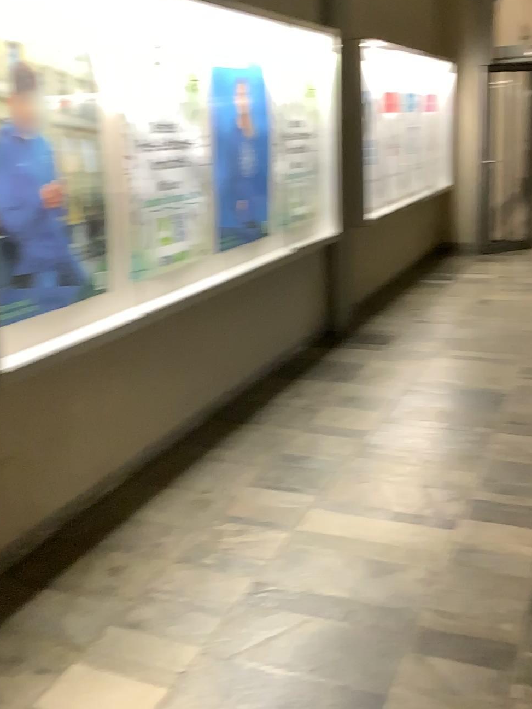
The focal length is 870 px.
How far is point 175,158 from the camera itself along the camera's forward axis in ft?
13.3

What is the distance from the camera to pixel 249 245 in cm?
496

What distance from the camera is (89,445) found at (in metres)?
3.64

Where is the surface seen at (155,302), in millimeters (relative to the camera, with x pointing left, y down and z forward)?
(509, -239, 3968)

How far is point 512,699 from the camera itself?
8.13 feet

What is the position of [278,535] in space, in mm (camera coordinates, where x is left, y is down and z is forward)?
(-45, 699, 3445)

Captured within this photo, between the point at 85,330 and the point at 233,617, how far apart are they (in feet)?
4.16

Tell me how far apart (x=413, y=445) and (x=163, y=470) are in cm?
121

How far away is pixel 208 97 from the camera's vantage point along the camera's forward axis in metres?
4.32

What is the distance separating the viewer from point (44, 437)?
10.9 feet

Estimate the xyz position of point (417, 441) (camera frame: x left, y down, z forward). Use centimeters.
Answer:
(-74, 42, 436)

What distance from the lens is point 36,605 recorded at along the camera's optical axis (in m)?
2.98

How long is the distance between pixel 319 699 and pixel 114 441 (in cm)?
166

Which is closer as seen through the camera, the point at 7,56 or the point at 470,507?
the point at 7,56

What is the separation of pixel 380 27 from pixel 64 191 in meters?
1.45

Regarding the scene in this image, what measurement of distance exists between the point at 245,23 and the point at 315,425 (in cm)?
219

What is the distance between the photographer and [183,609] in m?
2.94

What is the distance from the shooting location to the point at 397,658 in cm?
267

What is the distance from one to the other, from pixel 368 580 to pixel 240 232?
2332 millimetres
